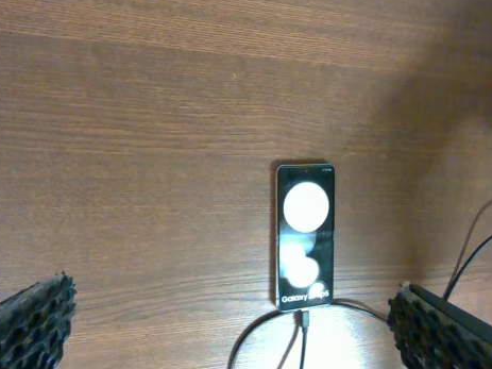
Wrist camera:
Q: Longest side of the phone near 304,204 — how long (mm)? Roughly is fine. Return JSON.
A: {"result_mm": 162}
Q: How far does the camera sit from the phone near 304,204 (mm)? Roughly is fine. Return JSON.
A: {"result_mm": 384}
